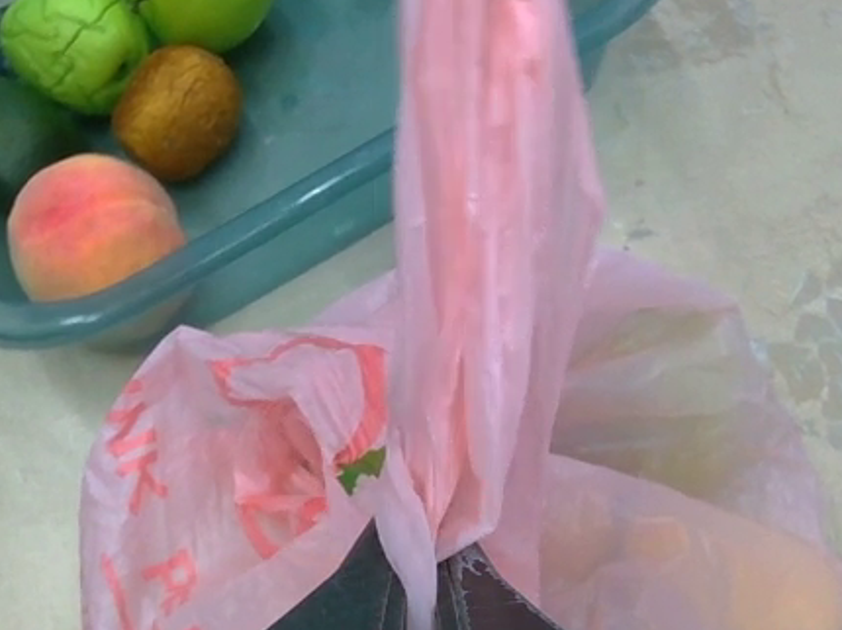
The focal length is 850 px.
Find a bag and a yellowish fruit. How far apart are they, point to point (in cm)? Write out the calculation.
Bag: at (519, 407), depth ~ 11.7 cm
Yellowish fruit: at (179, 104), depth ~ 39.9 cm
Difference in the image plane ~ 18.8 cm
Depth difference = 39.9 - 11.7 = 28.2 cm
Total distance = sqrt(difference in the image plane**2 + depth difference**2) = sqrt(18.8**2 + 28.2**2) = 33.9 cm
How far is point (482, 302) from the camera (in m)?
0.115
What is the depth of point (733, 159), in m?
0.410
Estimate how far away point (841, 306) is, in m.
0.375
